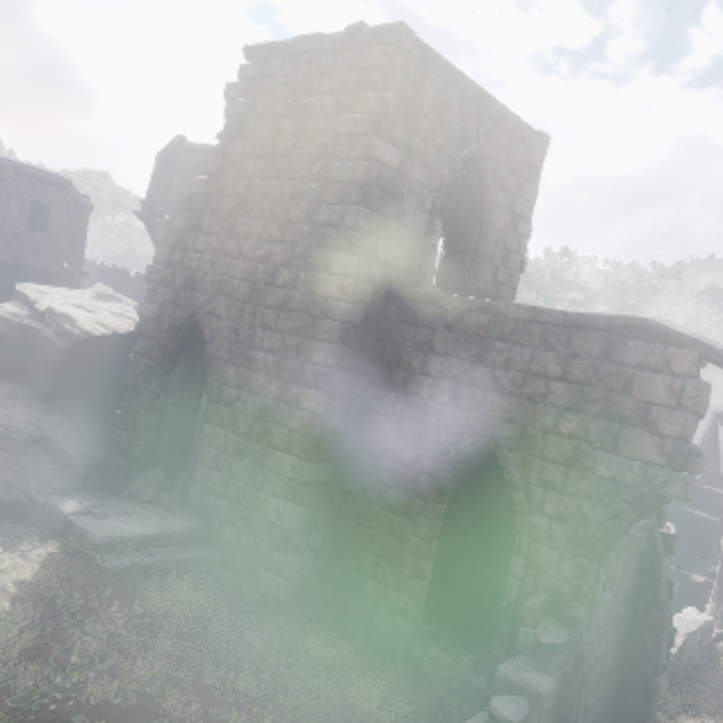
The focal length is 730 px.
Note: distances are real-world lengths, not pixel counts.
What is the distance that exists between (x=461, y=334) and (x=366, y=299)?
194cm

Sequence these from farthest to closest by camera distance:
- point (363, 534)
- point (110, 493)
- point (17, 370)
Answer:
point (17, 370) → point (110, 493) → point (363, 534)

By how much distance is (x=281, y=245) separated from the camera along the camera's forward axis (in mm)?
13977

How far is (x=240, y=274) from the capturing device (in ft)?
48.0

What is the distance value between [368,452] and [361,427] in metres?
0.49

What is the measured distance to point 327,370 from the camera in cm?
1283

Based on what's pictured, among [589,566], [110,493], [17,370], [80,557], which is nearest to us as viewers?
[589,566]

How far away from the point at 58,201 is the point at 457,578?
18380 millimetres

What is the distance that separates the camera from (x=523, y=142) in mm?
16336

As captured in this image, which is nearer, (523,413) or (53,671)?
(53,671)

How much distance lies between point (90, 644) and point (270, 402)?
17.0 feet

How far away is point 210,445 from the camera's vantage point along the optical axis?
48.0 feet

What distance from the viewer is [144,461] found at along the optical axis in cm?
1620

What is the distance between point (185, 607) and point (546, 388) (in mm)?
6453

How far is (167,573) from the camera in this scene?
513 inches

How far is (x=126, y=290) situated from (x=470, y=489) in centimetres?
3845

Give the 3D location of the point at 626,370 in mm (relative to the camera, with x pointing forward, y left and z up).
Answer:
(10591, -3918, -113)

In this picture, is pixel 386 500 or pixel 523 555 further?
pixel 386 500

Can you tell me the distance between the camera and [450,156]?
14385 mm

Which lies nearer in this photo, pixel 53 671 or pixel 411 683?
pixel 53 671

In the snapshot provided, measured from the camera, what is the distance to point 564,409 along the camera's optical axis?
11148 mm

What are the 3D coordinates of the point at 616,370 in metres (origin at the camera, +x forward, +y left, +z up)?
(10.68, -3.81, -0.11)

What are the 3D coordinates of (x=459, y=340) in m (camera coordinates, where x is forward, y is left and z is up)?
(12.50, -1.72, 0.38)
